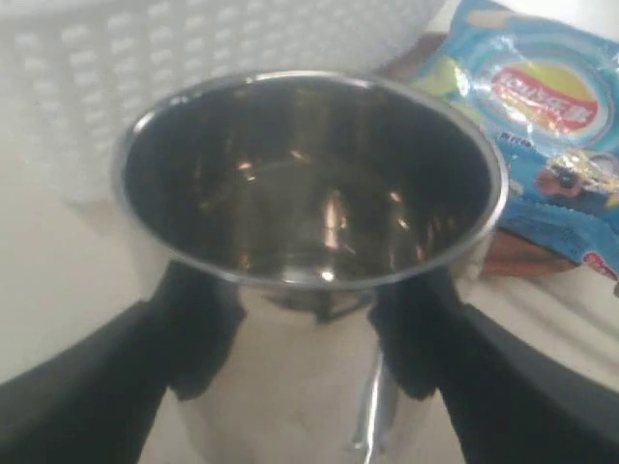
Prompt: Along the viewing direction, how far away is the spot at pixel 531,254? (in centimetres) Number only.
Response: 21.7

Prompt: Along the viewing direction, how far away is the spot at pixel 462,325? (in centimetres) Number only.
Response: 10.2

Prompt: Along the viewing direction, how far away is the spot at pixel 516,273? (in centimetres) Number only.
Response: 21.5

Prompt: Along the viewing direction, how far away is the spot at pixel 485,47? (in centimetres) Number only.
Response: 23.5

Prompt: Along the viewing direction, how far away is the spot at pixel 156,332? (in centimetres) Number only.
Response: 10.5

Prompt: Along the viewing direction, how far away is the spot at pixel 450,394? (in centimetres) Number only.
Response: 10.9

